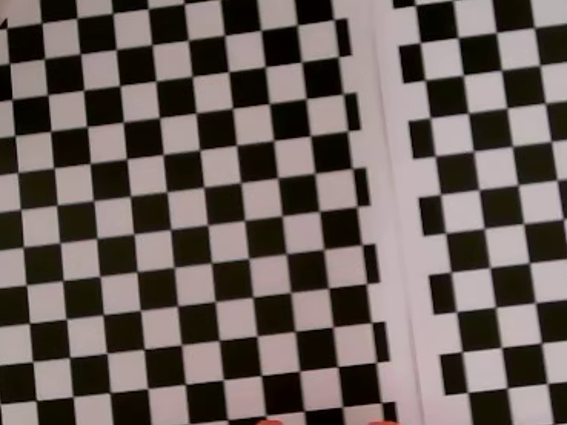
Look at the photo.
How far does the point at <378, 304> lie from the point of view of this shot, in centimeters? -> About 9.4 cm
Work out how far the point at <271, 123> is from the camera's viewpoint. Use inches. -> About 3.8 in
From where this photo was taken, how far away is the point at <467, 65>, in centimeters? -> About 9.0 cm
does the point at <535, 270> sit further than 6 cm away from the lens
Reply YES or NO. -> YES
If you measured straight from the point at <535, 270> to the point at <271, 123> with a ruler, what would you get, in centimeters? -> About 5.3 cm
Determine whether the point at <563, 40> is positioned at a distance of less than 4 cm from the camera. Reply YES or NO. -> NO
